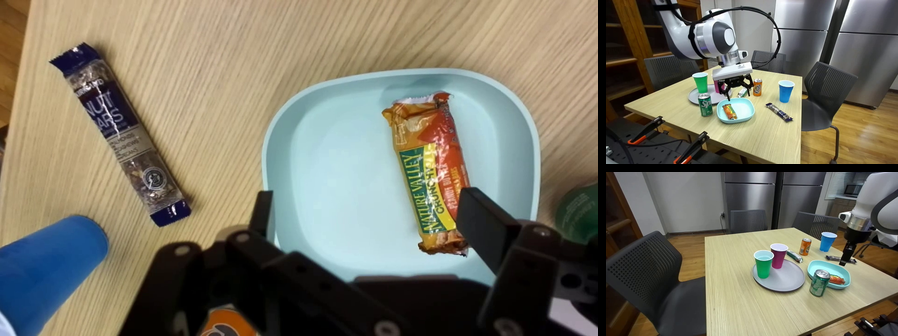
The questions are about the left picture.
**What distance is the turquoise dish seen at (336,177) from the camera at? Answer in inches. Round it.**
The depth is 11 inches.

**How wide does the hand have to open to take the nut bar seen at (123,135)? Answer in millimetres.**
Close to 32 millimetres.

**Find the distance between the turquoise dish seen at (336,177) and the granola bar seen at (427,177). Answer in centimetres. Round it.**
It comes to 7 centimetres.

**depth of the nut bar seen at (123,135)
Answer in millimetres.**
The nut bar seen at (123,135) sits about 288 millimetres away.

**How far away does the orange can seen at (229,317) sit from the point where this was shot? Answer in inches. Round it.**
It's 13 inches away.

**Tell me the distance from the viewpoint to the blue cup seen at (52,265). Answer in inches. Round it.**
Close to 12 inches.

